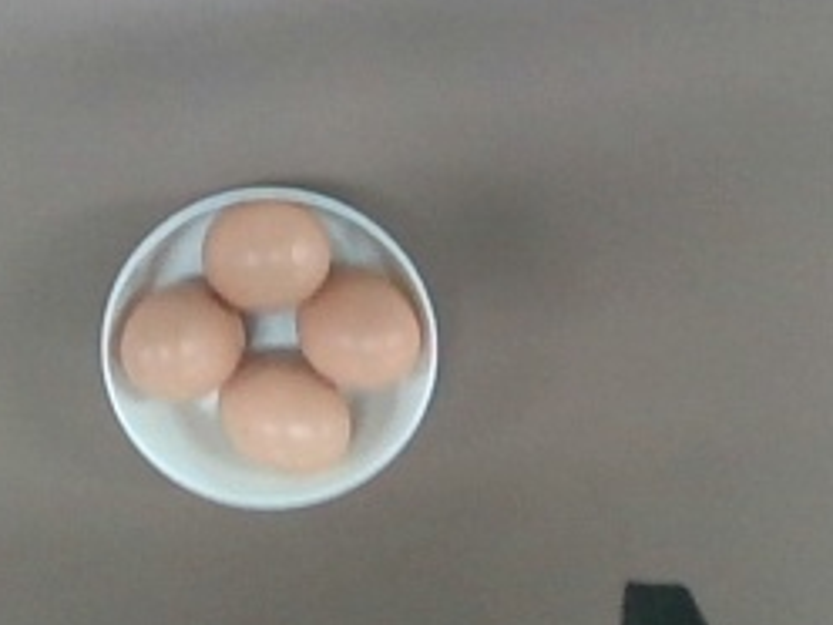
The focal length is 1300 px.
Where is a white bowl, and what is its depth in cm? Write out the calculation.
Location: (183, 441)
Opposite edges: (268, 186), (268, 509)
Apparent span = 509 - 186 = 323 px
True span ≈ 12.0 cm
Depth = focal length × true span / apparent span = 1300 × 12.0 / 323 = 48.3 cm
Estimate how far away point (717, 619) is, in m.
0.531
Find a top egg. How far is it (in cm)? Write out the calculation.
Location: (267, 250)
Opposite edges: (203, 257), (330, 257)
Apparent span = 330 - 203 = 127 px
True span ≈ 4.5 cm
Depth = focal length × true span / apparent span = 1300 × 4.5 / 127 = 46.1 cm
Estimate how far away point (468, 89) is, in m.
0.491
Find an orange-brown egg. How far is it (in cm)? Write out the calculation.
Location: (183, 341)
Opposite edges: (136, 303), (220, 386)
Apparent span = √((220 - 136)² + (386 - 303)²) = 118 px
True span ≈ 4.2 cm
Depth = focal length × true span / apparent span = 1300 × 4.2 / 118 = 46.3 cm
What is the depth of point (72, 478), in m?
0.516
